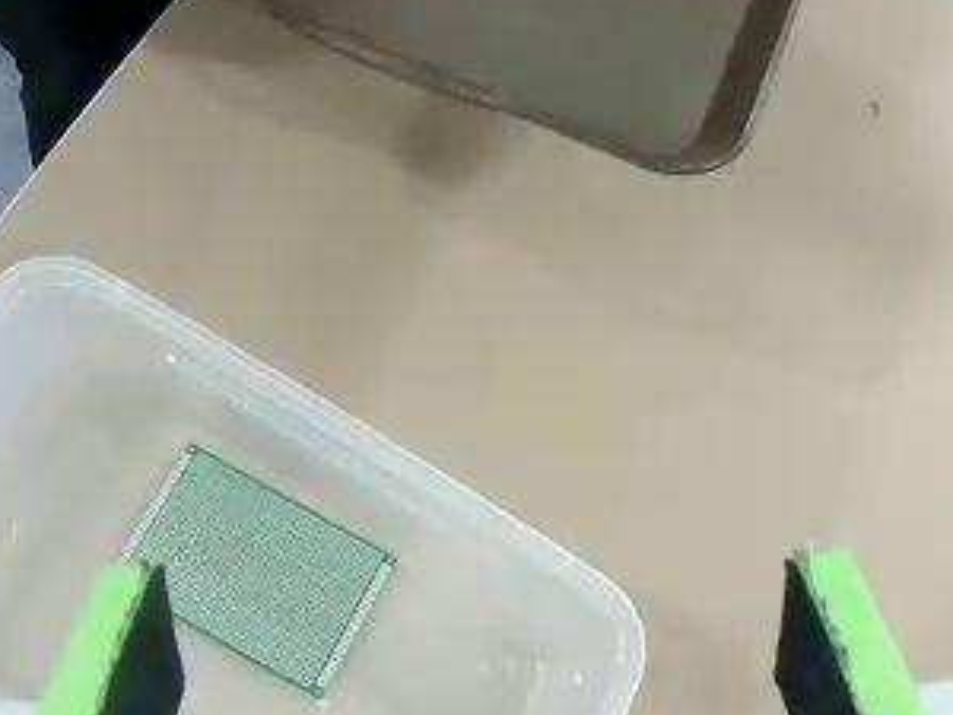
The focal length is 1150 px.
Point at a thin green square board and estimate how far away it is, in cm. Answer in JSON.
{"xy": [268, 576], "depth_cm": 52.9}
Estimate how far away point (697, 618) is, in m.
0.55
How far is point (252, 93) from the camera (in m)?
0.64
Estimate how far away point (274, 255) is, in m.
0.60
